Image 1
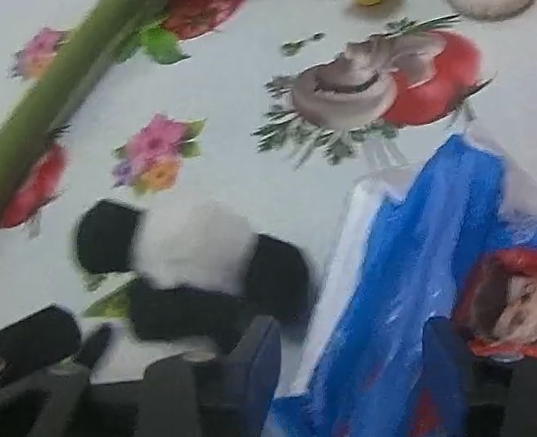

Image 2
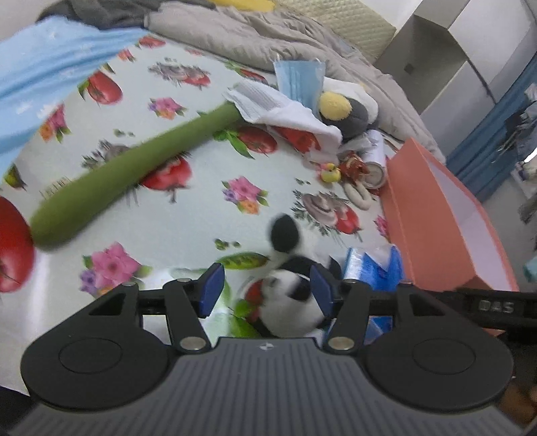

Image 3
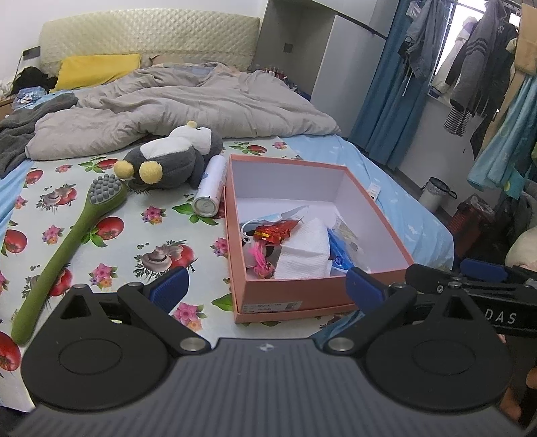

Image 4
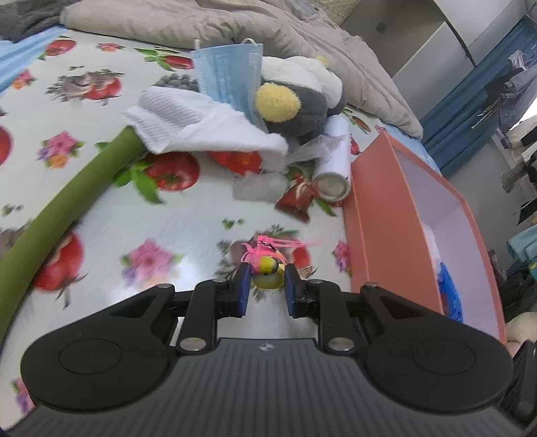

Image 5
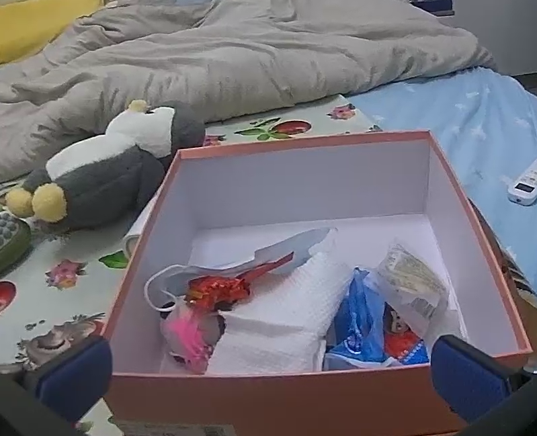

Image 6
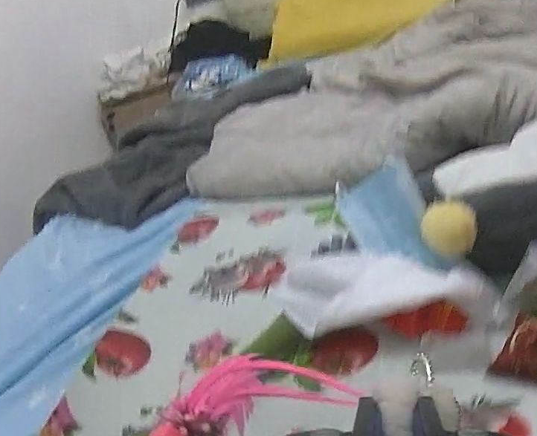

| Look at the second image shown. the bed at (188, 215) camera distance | 23.5 centimeters |
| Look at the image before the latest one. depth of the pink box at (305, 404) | 31.4 centimeters |
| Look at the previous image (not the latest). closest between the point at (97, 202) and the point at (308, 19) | the point at (97, 202) |
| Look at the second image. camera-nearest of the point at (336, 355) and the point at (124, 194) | the point at (336, 355) |
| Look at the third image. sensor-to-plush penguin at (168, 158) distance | 52.1 centimeters |
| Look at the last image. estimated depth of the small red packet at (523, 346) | 40.1 centimeters |
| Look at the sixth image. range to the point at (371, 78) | 98.8 centimeters |
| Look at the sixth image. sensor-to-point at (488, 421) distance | 37.4 centimeters |
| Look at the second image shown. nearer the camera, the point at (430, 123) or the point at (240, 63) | the point at (240, 63) |
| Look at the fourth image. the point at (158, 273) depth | 20.9 centimeters |
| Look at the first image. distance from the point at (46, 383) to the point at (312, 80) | 26.3 centimeters |
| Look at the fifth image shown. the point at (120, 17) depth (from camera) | 114.2 centimeters |
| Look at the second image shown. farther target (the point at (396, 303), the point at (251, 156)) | the point at (251, 156) |
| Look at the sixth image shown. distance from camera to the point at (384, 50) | 120.4 centimeters |
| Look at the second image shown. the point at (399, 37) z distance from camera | 154.4 centimeters |
